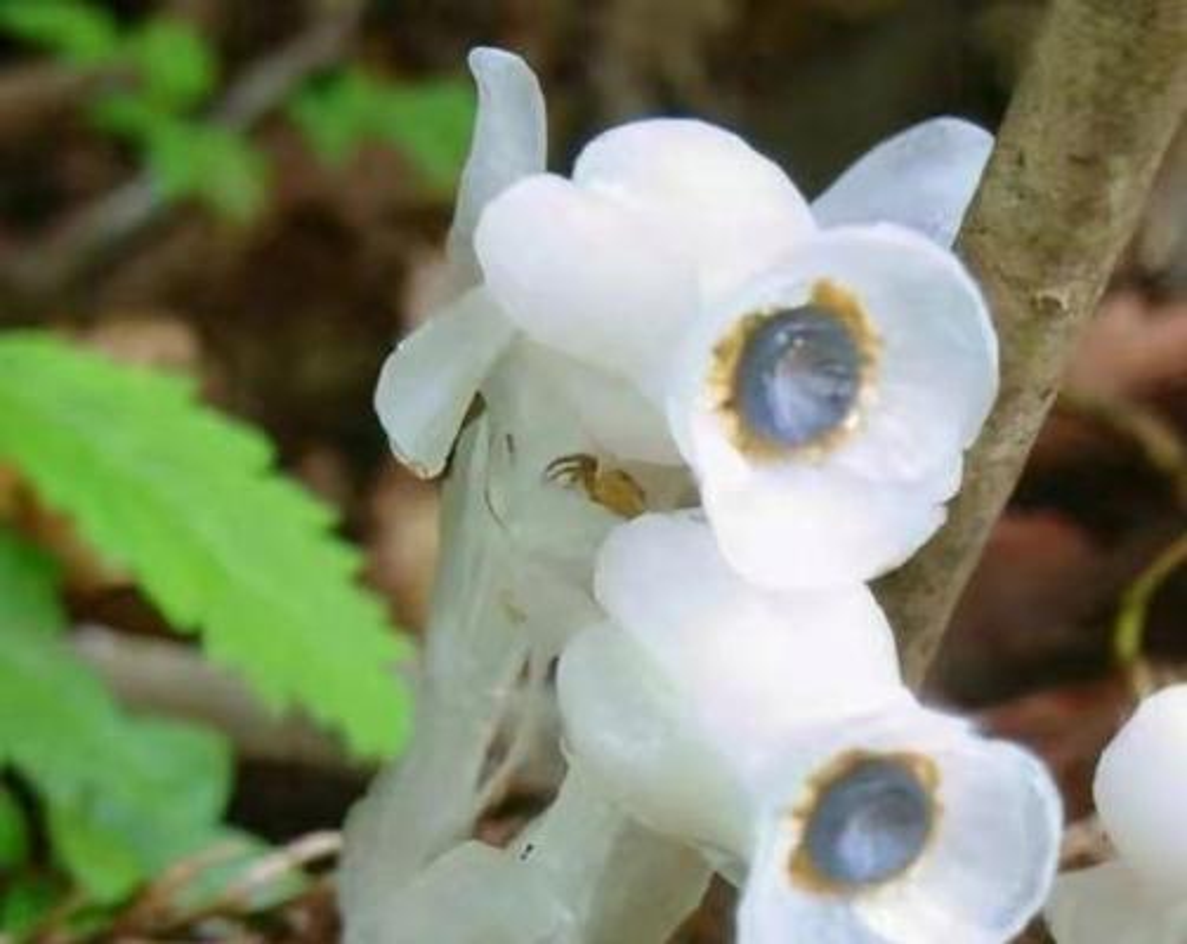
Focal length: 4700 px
Seen from the camera, the small insect lies at a depth of 187 mm.
The image puts the flower center at x=796, y=374 at a depth of 175 mm.
The actual distance between the small insect at x=600, y=482 and the flower center at x=796, y=374 is close to 15 mm.
